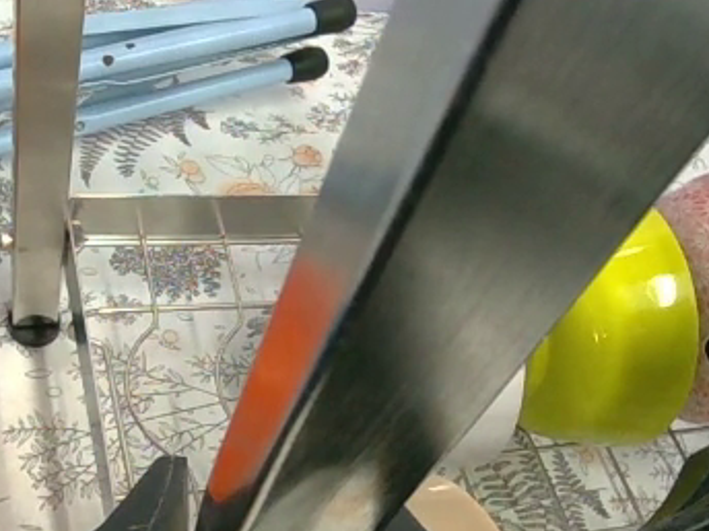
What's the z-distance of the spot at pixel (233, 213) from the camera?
46.2 cm.
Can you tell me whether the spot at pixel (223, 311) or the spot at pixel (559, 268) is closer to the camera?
The spot at pixel (559, 268).
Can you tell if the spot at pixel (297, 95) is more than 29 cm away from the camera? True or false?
True.
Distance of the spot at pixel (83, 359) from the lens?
38.6 cm.
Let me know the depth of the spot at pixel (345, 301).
6.6 cm.
